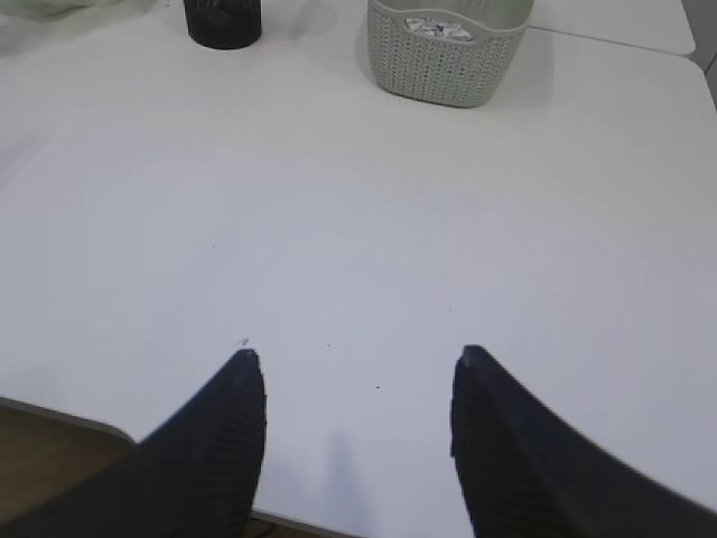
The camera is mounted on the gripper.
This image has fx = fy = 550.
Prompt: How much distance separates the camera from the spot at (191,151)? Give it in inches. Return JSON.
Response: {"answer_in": 19}

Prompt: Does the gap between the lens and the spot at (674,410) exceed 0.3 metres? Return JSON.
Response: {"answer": true}

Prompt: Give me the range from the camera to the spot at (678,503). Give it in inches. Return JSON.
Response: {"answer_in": 3}

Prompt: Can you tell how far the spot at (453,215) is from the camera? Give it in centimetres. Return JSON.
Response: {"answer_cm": 46}

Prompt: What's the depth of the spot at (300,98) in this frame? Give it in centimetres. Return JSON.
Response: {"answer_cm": 54}

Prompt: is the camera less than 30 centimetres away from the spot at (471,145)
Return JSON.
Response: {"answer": false}

